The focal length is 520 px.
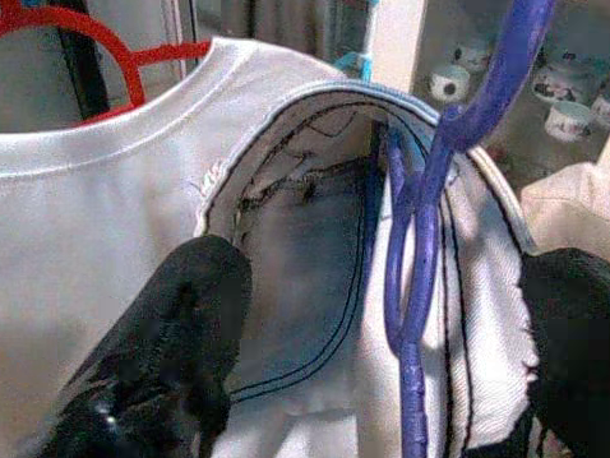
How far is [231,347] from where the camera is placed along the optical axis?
90mm

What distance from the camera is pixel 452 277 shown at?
4.67 inches

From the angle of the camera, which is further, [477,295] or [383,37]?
[383,37]

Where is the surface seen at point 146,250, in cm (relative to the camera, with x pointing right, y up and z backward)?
(-8.3, -1.1, -28.1)

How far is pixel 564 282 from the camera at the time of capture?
0.087m

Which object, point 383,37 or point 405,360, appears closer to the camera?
point 405,360

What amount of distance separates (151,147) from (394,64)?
19.66 inches

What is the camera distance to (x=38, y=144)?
0.233 m

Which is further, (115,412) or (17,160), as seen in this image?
(17,160)

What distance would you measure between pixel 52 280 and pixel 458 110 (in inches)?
9.13

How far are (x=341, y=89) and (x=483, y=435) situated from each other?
9.3 centimetres

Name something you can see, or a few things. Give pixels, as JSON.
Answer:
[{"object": "purple hanger", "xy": [426, 230]}]

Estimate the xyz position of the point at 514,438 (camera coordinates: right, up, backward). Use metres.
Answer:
(0.041, -0.041, -0.099)

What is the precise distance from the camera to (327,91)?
5.64 inches

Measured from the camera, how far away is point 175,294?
78mm

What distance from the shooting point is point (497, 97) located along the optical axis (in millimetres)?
76

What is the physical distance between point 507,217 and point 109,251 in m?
0.214

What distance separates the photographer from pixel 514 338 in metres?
0.103
